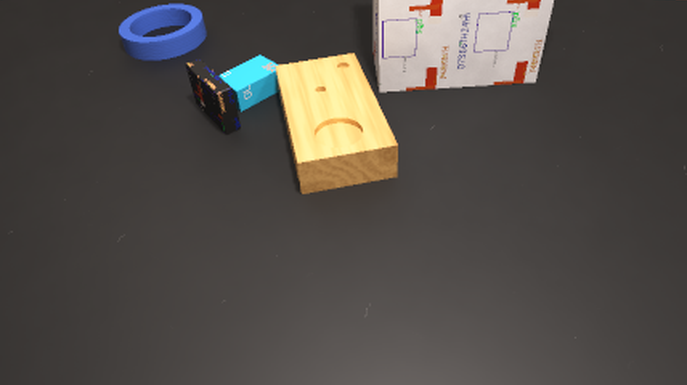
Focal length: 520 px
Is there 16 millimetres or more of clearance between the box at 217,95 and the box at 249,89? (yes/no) no
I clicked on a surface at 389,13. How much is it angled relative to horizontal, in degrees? 90
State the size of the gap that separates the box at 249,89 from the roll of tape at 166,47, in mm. 113
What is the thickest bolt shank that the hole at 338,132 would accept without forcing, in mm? 40
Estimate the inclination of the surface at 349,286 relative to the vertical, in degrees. 90
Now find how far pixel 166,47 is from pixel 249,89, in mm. 157
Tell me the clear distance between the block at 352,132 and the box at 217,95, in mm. 43
